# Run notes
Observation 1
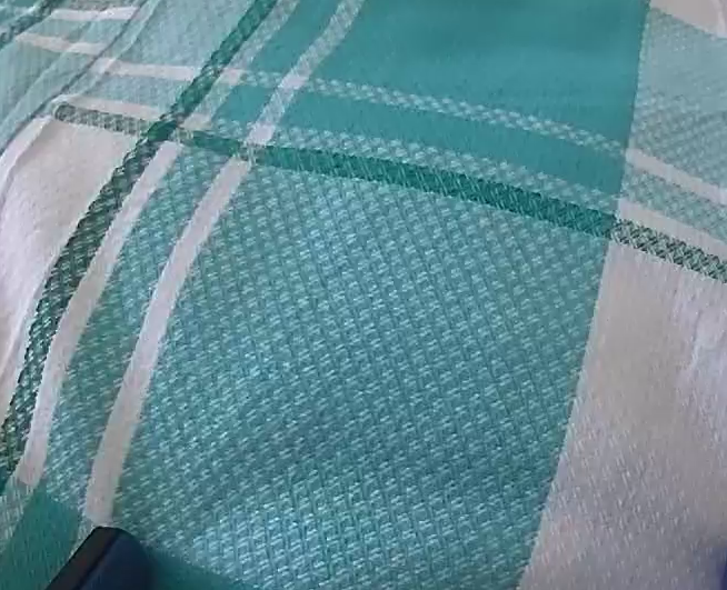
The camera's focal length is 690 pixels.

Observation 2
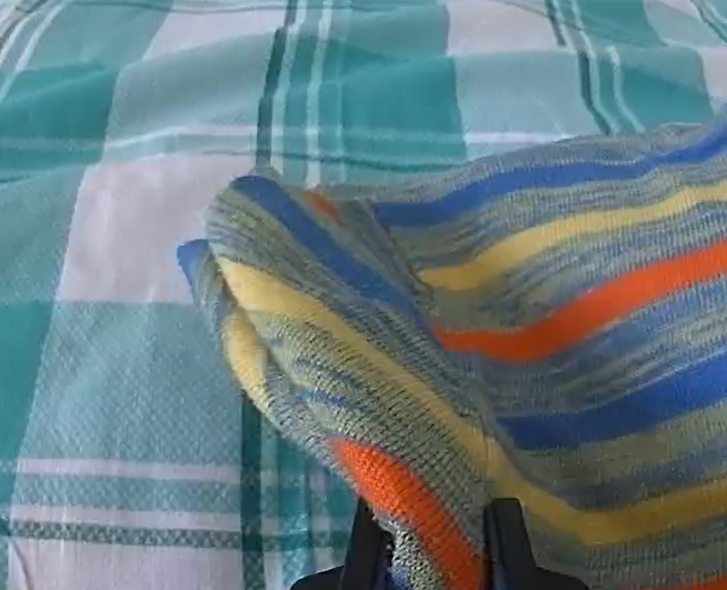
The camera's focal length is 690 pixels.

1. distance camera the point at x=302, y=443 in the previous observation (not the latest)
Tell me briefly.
It's about 9.9 cm away.
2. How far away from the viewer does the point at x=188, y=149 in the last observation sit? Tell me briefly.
It's roughly 29.6 cm from the lens.
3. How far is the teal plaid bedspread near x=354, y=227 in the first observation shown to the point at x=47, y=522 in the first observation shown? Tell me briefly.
roughly 7.2 cm
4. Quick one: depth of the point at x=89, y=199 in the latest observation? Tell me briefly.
Approximately 27.1 cm.
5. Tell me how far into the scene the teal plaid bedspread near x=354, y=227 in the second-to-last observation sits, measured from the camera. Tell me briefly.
12.1 cm.
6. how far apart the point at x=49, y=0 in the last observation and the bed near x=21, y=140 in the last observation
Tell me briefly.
roughly 17.2 cm
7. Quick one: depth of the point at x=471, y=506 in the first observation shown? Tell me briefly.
I'd estimate 9.1 cm.
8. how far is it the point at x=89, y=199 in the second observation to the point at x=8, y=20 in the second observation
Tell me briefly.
Roughly 20.9 cm.
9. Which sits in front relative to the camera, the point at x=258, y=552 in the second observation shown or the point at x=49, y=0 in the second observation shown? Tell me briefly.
That's the point at x=258, y=552 in the second observation shown.
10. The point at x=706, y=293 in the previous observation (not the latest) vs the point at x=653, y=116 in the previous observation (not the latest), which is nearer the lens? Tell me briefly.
Should be the point at x=706, y=293 in the previous observation (not the latest).
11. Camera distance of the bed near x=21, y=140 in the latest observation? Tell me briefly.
Around 29.0 cm.
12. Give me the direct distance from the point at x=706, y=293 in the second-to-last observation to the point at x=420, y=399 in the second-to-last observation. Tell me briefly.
approx 5.3 cm
